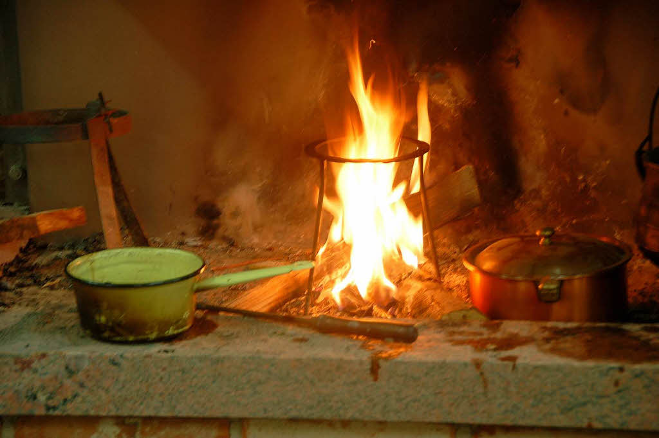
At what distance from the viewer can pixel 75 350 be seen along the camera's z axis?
1971 mm

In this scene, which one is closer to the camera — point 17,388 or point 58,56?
point 17,388

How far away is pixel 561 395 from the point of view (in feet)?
6.19

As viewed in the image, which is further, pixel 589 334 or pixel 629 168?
pixel 629 168

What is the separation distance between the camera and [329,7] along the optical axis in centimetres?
306

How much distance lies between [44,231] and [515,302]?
1662 mm

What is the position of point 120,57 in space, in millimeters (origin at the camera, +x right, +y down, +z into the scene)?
(-823, -635, 3111)

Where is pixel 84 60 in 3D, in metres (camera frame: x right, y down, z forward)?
(-0.96, -0.62, 3.11)

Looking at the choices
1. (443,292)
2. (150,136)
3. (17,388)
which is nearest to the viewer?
(17,388)

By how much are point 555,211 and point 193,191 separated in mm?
1466

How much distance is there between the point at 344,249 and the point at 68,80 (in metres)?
1.28

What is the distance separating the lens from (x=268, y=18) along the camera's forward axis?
10.2 feet

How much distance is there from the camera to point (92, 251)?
3.13 meters

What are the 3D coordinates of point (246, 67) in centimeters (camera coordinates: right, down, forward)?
(-33, -60, 314)

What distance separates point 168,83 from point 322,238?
0.88 meters

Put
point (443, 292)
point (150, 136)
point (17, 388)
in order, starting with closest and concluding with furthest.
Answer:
point (17, 388) → point (443, 292) → point (150, 136)

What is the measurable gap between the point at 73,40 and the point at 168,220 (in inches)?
31.4

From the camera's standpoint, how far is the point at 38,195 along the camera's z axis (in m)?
3.22

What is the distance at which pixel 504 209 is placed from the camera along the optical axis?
10.5 feet

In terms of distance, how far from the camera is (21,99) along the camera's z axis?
124 inches

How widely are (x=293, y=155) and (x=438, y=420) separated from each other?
156 cm

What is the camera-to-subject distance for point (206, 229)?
327 centimetres

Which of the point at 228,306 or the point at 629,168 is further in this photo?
the point at 629,168
